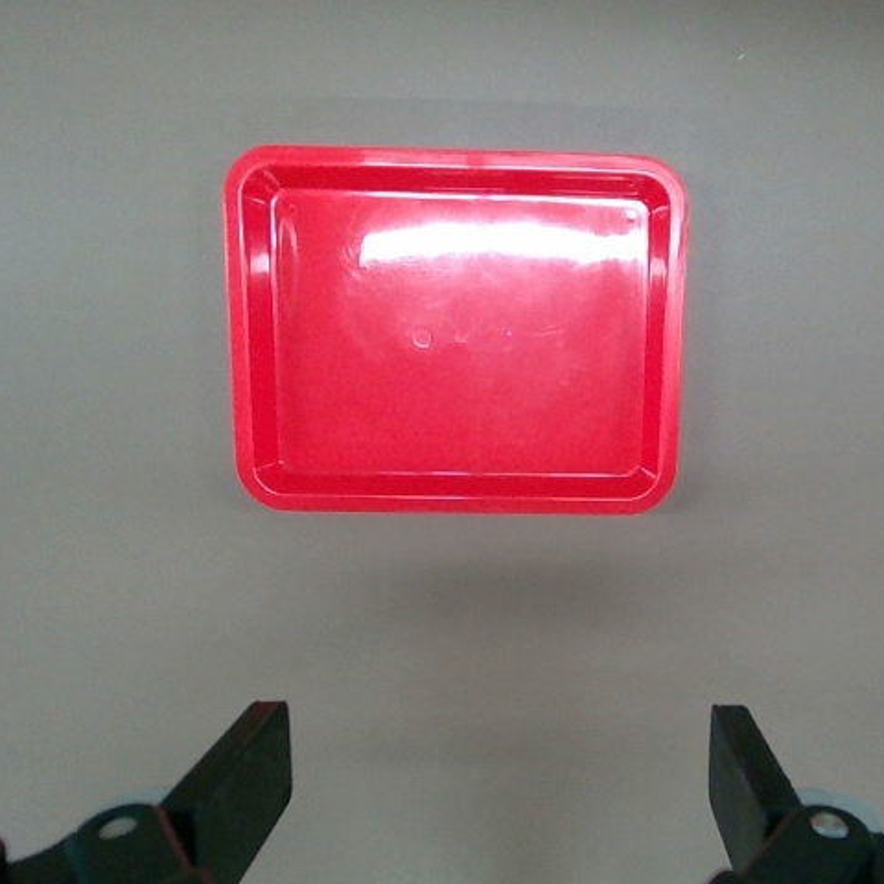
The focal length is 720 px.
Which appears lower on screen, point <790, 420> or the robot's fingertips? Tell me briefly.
The robot's fingertips are lower in the image.
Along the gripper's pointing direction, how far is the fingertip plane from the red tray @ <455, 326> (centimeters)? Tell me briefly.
Approximately 39.6 centimetres.
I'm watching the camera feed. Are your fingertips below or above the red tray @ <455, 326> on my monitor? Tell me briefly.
In the picture, the fingertips are below the red tray @ <455, 326>.
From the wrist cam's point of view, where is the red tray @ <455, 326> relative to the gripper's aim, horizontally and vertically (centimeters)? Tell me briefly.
The offset is 6.1 centimetres to the left and 12.2 centimetres up.
